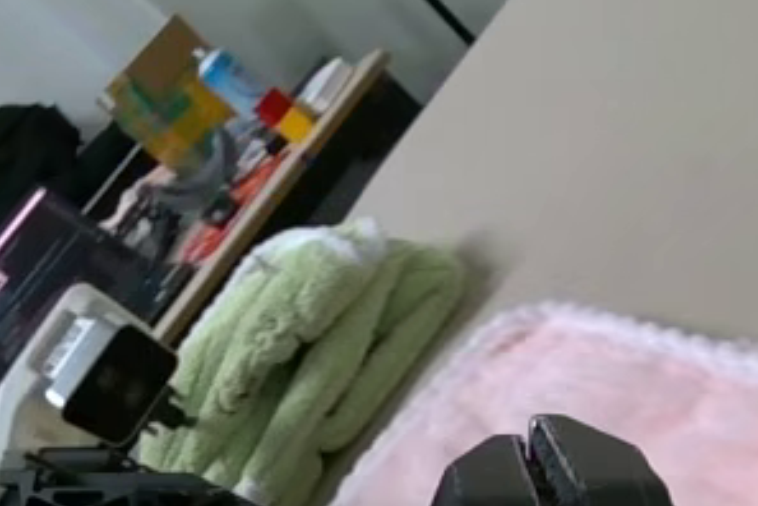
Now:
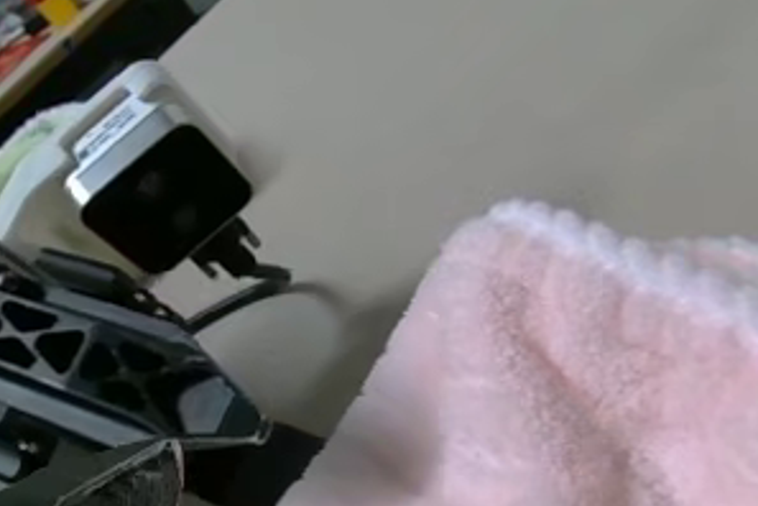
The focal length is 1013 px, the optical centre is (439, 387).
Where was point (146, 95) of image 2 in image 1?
moved
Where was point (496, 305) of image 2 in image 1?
moved
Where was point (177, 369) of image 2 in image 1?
moved
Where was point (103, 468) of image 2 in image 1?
on the gripper
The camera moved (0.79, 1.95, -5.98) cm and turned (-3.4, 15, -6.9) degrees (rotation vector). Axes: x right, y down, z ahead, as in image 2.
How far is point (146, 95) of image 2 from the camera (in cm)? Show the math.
Match in image 1: it moved, so can't triangulate
Depth by eye ≈ 27.0 cm
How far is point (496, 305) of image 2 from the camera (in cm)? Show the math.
Match in image 1: it moved, so can't triangulate
Depth by eye ≈ 19.4 cm
